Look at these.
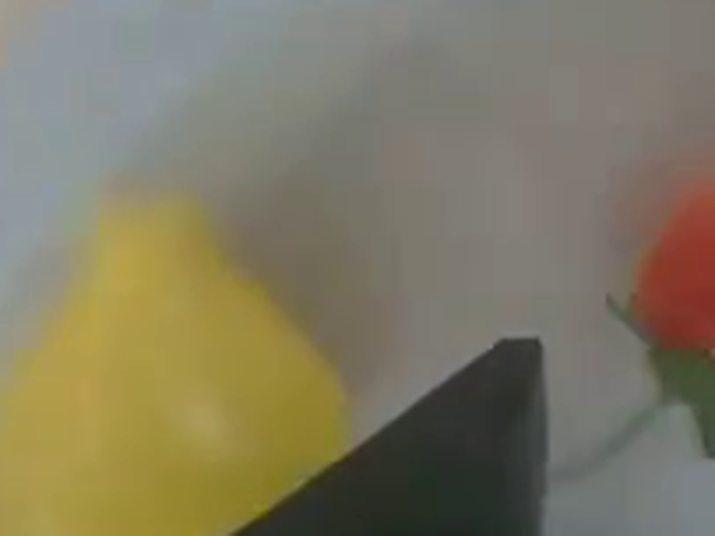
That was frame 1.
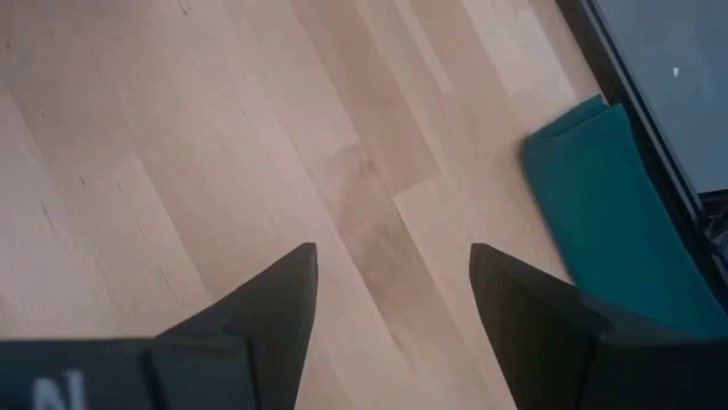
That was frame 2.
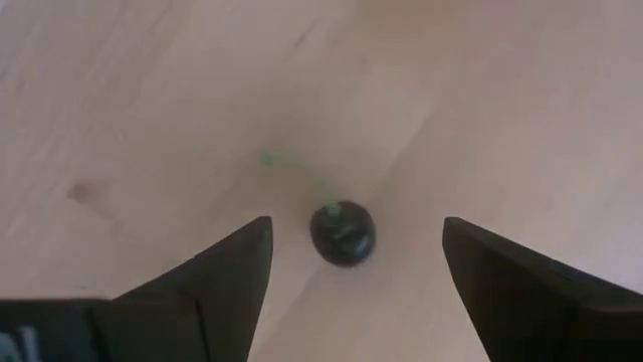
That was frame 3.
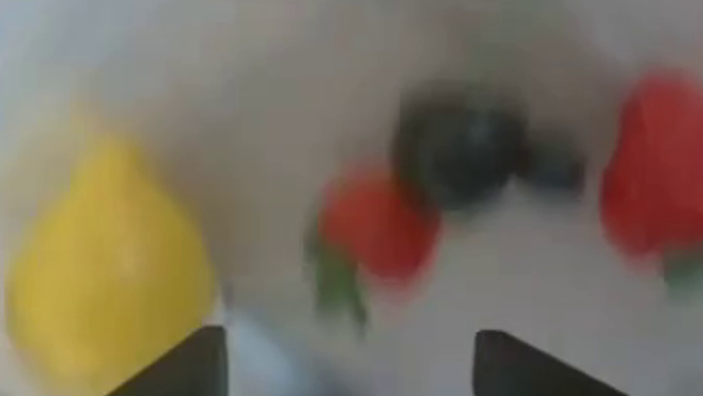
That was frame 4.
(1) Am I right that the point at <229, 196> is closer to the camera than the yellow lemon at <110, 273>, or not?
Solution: No
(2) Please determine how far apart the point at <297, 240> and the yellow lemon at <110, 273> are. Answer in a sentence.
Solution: The point at <297, 240> and the yellow lemon at <110, 273> sit about 4.5cm from each other.
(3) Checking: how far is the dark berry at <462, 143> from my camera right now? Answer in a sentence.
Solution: By my estimate, the dark berry at <462, 143> is 13.8cm from the camera.
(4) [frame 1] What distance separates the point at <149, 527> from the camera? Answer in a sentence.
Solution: The point at <149, 527> is at a depth of 13.3cm.
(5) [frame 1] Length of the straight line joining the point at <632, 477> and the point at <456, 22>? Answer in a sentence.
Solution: Going straight from the point at <632, 477> to the point at <456, 22> covers 7.2cm.
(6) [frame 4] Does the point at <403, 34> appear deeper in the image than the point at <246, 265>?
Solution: No
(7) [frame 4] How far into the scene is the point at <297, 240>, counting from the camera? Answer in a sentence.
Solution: The point at <297, 240> has a depth from the camera of 15.9cm.
